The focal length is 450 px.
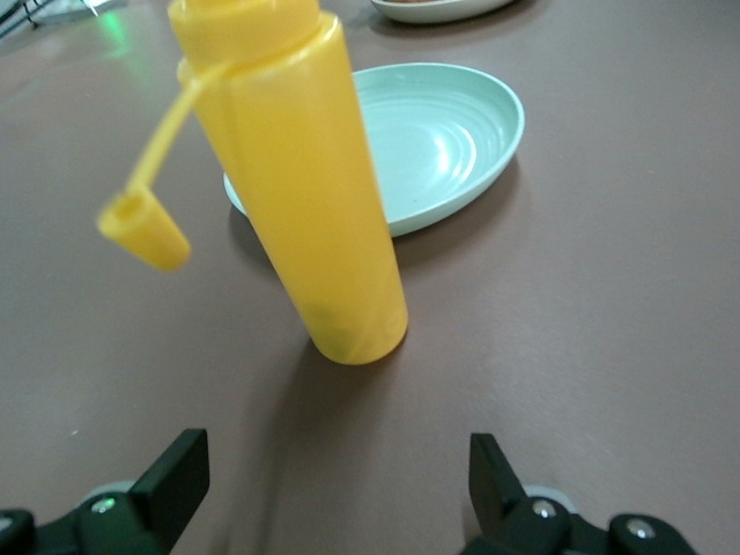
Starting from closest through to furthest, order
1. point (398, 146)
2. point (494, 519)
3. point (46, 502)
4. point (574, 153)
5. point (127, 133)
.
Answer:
point (494, 519) < point (46, 502) < point (574, 153) < point (398, 146) < point (127, 133)

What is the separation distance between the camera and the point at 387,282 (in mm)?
178

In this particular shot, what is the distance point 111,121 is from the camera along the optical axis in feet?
1.57

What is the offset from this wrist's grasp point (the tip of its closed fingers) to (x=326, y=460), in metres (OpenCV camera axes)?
(-0.008, 0.013, 0.015)

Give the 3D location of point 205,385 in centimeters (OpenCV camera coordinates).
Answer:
(-8.1, 5.2, 21.7)

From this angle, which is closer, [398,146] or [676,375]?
[676,375]

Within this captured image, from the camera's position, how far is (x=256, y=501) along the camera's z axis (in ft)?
0.57

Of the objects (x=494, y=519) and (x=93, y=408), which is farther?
(x=93, y=408)

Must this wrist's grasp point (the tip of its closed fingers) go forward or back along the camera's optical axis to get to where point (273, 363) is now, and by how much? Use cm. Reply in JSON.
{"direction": "forward", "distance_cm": 5.3}

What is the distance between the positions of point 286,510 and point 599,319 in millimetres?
153

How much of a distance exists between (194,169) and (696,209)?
34.8 cm

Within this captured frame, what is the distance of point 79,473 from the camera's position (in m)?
0.20

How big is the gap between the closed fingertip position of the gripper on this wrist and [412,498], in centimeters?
3.3

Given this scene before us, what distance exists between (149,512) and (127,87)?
0.58 m

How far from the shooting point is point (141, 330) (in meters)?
0.25

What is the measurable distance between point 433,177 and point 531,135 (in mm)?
80

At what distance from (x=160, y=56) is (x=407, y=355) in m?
0.60

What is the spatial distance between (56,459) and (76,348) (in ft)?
0.22

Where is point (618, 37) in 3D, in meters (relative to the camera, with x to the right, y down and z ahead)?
(0.205, -0.202, 0.370)

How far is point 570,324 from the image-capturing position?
19.8 cm

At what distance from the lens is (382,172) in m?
0.30

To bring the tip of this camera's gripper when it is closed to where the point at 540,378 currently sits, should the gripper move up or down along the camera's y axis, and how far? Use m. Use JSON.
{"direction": "up", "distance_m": 0.019}

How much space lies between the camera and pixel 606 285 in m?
0.21

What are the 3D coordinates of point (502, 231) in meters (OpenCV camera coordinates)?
(0.071, -0.026, 0.245)

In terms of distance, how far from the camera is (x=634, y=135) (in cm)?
27.8

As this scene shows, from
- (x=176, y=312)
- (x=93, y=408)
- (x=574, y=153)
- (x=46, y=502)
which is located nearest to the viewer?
(x=46, y=502)
